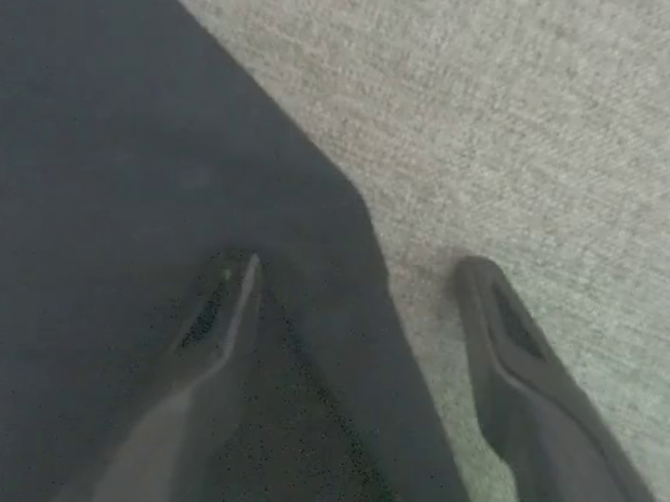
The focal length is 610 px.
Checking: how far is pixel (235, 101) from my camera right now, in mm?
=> 91
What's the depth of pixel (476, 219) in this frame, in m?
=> 0.096
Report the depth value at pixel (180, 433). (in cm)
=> 7.5
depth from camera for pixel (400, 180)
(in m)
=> 0.094
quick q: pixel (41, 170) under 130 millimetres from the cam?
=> yes
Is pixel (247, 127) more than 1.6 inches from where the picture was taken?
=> yes
